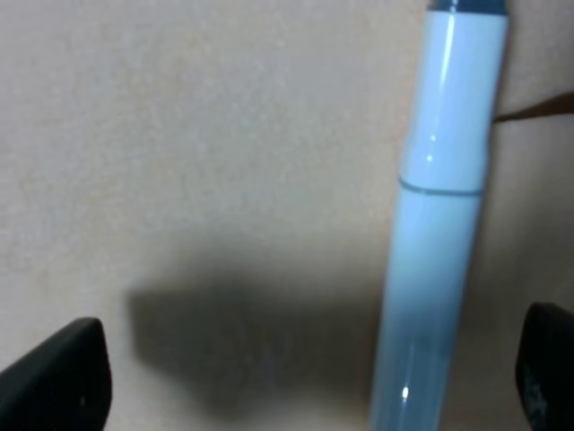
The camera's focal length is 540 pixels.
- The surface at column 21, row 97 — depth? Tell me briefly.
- The camera sees the surface at column 21, row 97 at a depth of 4.7 in.
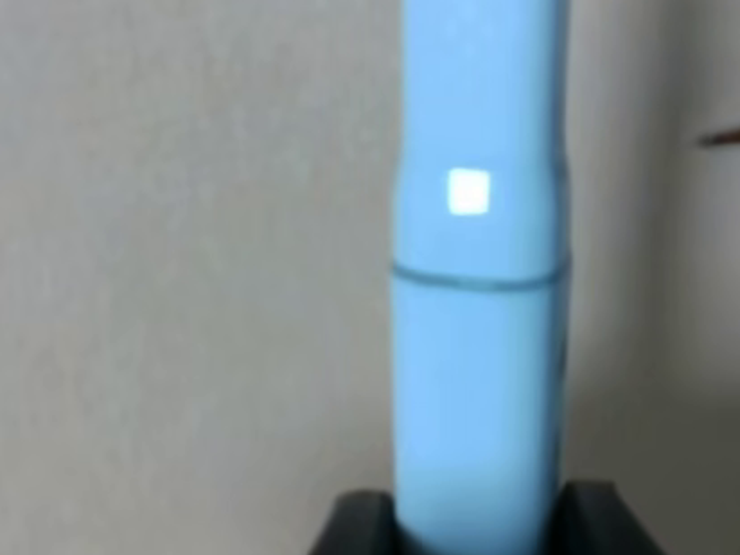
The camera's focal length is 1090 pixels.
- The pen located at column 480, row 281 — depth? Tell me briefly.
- The camera sees the pen located at column 480, row 281 at a depth of 3.9 in.
